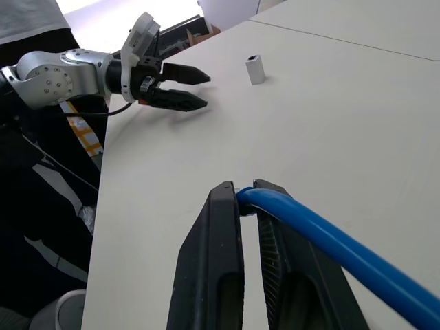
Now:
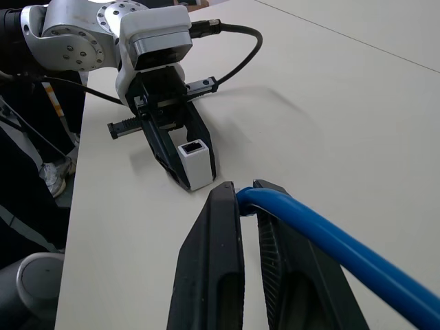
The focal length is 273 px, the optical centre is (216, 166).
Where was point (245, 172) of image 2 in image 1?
hidden
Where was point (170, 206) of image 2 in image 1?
[141, 248]
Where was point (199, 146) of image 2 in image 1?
moved
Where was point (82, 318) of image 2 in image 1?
out of view
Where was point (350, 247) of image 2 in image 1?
on the gripper
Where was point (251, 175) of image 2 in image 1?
hidden
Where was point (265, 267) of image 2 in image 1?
on the gripper
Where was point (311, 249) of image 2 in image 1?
on the gripper
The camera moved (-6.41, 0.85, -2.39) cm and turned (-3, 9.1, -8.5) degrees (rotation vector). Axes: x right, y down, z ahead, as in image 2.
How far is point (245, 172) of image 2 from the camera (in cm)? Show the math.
Same point in image 1: hidden, so can't triangulate
Depth by eye: about 25.1 cm
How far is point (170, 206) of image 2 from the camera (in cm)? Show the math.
Same point in image 1: (141, 248)
Lens distortion: small
Corrected for the turn = (141, 248) rotated by (3, -9.1, 8.5) degrees = (82, 221)
Disparity in x = 82 - 170 = -88 px
Pixels from centre = 82 - 216 = -134 px
Depth = (focal length * move right - pixels from centre * move ahead) / disparity = (273 * (-6.41) - (-134) * (-2.39)) / (-88) = (-1749.93 - 320.26) / (-88) = -2070.19 / (-88) = 23.5 cm
